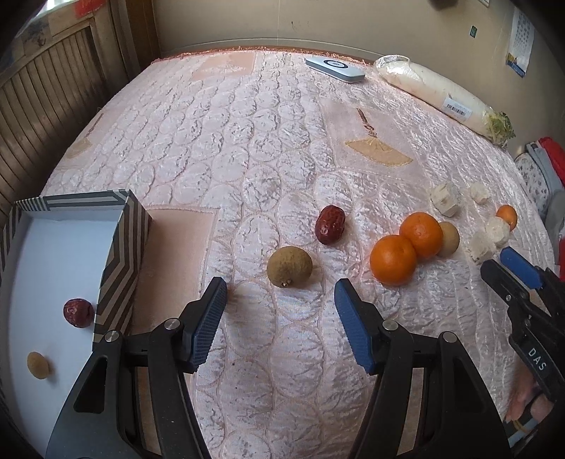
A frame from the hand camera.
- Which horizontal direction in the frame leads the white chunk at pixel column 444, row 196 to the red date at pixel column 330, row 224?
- left
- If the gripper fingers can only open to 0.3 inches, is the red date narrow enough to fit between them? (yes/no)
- no
